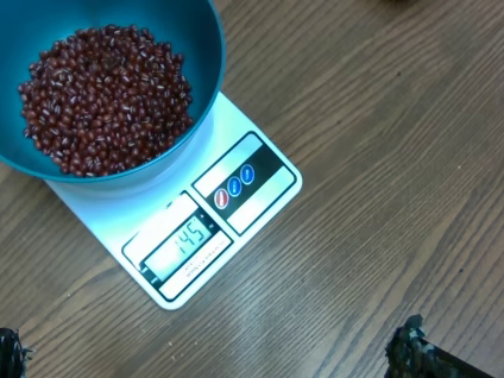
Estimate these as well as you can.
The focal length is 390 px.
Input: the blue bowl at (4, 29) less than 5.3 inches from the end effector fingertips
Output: no
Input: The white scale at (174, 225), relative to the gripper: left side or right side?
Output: left
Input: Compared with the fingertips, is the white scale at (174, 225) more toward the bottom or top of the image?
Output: top
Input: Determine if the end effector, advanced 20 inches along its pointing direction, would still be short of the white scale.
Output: no
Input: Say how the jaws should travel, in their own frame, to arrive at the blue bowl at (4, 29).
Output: 5.6 inches left / 2.8 inches up / 8.7 inches forward
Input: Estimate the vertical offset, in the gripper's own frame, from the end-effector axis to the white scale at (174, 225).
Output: 2.6 inches down
